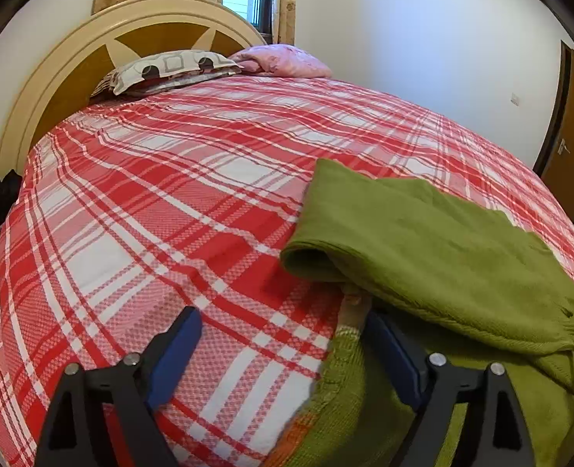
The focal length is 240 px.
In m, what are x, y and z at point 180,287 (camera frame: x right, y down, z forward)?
(-0.057, 0.028, 0.115)

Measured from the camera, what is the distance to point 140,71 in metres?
0.549

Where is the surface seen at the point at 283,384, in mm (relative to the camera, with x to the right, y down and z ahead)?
(-1, 64, 86)

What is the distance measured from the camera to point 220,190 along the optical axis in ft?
0.643

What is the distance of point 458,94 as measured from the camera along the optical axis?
53.46 inches

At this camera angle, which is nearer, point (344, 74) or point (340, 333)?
point (340, 333)

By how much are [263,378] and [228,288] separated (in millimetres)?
51

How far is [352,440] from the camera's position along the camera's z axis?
6.5cm

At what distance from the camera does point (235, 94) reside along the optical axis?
54.9cm

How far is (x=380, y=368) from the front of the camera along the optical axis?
88 mm

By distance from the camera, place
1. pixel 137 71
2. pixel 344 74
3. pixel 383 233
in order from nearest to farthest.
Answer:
1. pixel 383 233
2. pixel 137 71
3. pixel 344 74

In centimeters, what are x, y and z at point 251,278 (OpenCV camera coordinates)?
(-2.0, 2.5, 12.8)

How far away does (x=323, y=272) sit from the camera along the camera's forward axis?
0.118 m

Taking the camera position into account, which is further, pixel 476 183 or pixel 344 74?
pixel 344 74

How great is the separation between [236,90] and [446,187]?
0.615m

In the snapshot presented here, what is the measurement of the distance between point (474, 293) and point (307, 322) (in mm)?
103

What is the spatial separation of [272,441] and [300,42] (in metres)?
2.288

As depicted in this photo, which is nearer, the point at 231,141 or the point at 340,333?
the point at 340,333

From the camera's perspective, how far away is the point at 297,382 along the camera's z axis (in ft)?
0.288

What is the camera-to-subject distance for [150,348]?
7.1 cm

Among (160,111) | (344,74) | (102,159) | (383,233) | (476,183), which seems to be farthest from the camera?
(344,74)

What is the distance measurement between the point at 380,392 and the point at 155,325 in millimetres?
109

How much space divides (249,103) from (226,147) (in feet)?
0.890
